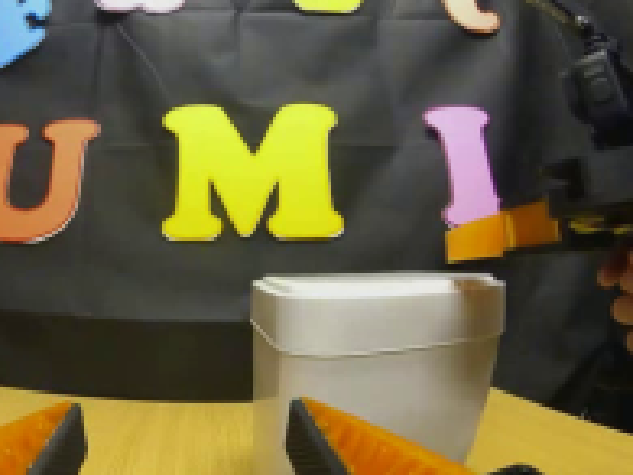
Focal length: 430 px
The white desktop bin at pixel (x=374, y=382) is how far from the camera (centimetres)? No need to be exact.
Around 27 centimetres
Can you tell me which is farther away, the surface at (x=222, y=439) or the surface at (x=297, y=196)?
The surface at (x=297, y=196)
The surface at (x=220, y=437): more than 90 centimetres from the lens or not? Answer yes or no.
No
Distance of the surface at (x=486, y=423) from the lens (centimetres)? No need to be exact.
Around 57 centimetres
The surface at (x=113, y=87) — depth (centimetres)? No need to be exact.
Around 75 centimetres
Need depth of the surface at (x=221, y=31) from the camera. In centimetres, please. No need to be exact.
Around 82 centimetres
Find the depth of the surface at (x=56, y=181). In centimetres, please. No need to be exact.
Around 69 centimetres
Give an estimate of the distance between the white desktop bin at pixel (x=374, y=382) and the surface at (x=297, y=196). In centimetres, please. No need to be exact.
Around 57 centimetres
